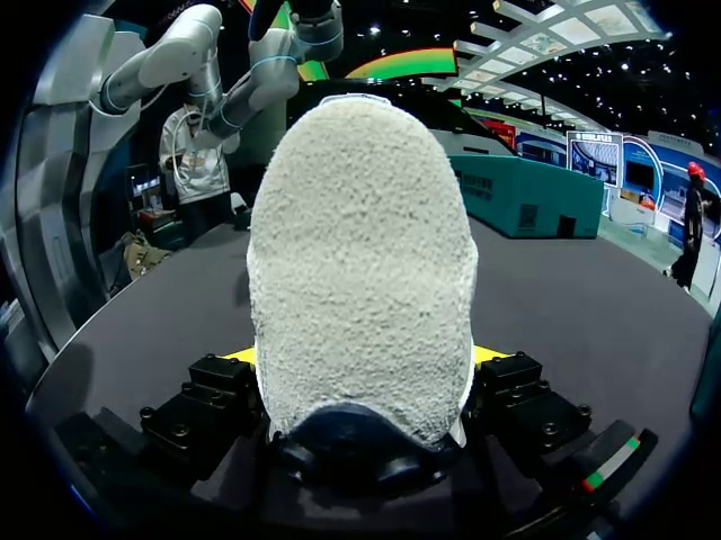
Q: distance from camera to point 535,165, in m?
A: ~0.30 meters
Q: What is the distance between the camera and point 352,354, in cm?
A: ~6 centimeters
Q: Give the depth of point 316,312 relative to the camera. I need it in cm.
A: ~6 centimeters
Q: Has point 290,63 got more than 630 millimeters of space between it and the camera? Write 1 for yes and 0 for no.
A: 0
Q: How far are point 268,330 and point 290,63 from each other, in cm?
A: ~51 centimeters
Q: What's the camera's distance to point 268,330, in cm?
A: ~6 centimeters
